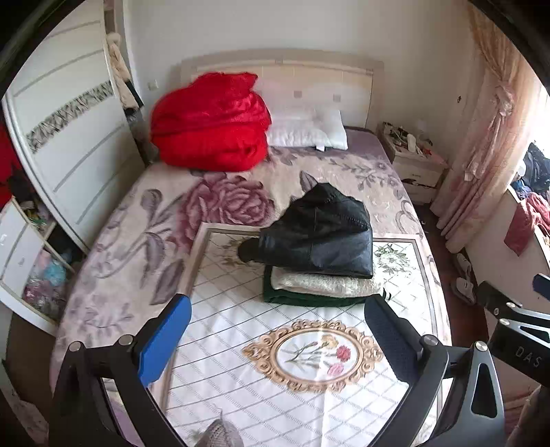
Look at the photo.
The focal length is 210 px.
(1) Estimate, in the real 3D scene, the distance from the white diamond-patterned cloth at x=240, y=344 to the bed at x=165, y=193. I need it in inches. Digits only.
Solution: 30.7
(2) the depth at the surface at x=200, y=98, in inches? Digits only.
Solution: 31.6
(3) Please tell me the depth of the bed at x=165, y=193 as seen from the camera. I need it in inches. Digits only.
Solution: 35.8
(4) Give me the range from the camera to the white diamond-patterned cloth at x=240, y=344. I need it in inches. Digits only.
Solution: 19.3
